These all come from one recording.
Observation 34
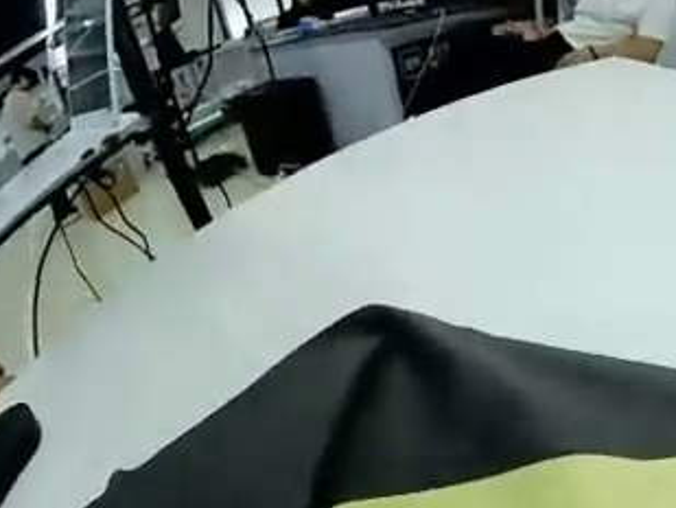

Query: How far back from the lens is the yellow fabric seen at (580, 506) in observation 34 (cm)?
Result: 13.5
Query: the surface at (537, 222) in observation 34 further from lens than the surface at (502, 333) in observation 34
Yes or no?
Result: yes
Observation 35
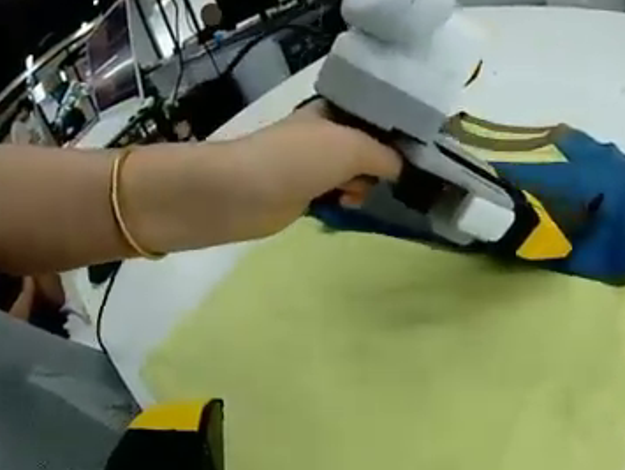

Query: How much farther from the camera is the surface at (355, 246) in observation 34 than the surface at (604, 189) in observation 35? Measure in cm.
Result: 11.0
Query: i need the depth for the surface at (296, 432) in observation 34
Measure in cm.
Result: 20.3
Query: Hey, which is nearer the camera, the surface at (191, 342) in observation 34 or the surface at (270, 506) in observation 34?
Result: surface at (270, 506) in observation 34
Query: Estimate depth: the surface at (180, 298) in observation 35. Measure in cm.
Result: 37.6
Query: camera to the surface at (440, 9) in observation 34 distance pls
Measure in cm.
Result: 196.5
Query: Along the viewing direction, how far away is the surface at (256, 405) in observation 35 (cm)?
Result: 24.4
